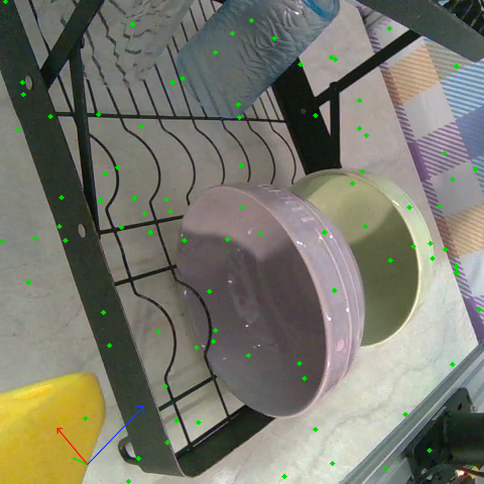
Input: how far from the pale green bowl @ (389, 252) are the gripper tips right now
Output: 278 mm
